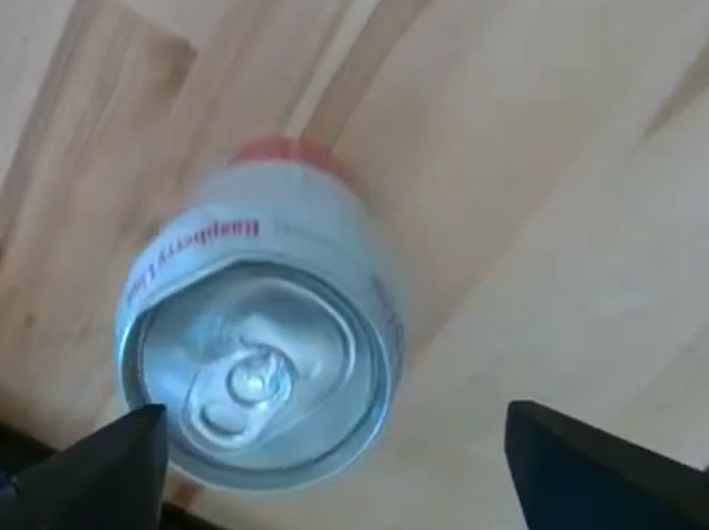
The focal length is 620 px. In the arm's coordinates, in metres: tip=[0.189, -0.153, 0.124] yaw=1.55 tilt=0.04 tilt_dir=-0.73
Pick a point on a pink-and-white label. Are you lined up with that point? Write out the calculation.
Pink-and-white label: at (244, 236)
Going straight down, the gripper lands at: (338, 386)
Offset right in the picture: about -0.019 m
Offset up in the picture: about 0.029 m
Picture right, in the arm's axes = (cos(yaw), sin(yaw)) = (cos(1.55), sin(1.55)) = (0.021, 1.000)
Picture up, in the arm's axes = (-sin(yaw), cos(yaw)) = (-1.000, 0.021)
Move = offset right * picture right + offset up * picture up = -0.019 * (0.021, 1.000) + 0.029 * (-1.000, 0.021) = (-0.029, -0.018) m
Goal = tip + move = (0.189, -0.153) + (-0.029, -0.018) = (0.160, -0.171) m
Length of the move = sqrt((-0.029)^2 + (-0.018)^2) = 0.034 m
Lined up (within 0.02 m)? 0.034 >= 0.02, so no
